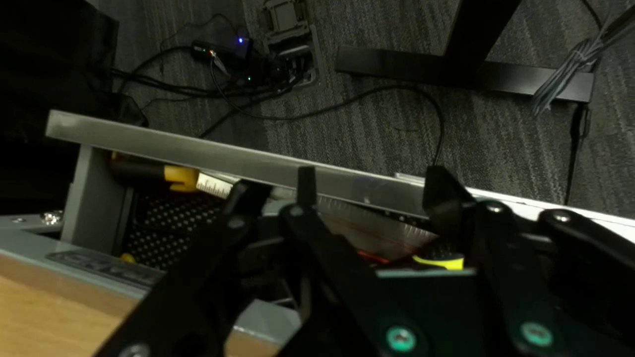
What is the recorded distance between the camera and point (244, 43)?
1037 millimetres

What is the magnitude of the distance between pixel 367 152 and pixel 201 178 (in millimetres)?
808

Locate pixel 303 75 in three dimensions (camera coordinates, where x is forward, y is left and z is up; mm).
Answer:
(1084, 45, 313)

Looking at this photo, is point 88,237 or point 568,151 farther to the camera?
point 568,151

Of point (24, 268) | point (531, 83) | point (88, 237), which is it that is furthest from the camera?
point (531, 83)

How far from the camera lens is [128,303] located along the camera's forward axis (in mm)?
168

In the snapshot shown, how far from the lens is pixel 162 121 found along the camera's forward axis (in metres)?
1.174

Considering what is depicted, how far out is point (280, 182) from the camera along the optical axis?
21.3cm

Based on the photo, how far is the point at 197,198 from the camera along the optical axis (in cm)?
27.9

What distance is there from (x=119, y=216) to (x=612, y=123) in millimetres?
1074

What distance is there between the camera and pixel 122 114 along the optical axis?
3.797ft

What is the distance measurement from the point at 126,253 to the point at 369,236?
19.5 centimetres

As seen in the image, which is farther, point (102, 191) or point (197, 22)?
point (197, 22)

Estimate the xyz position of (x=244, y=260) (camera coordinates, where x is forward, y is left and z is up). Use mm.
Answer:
(106, 22, -23)

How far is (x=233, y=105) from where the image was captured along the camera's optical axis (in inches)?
42.63

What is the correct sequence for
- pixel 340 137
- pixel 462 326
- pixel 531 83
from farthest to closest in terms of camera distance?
pixel 340 137 > pixel 531 83 > pixel 462 326

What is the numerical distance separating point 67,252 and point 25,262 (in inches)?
1.03

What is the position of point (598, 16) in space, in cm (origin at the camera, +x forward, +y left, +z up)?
(90.9, -69.7, 41.1)

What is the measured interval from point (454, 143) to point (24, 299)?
957 mm

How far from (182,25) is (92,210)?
1.076 metres

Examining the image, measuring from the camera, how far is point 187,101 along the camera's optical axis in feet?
3.793

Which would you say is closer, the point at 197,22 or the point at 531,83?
the point at 531,83

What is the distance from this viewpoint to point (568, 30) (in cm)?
92.4
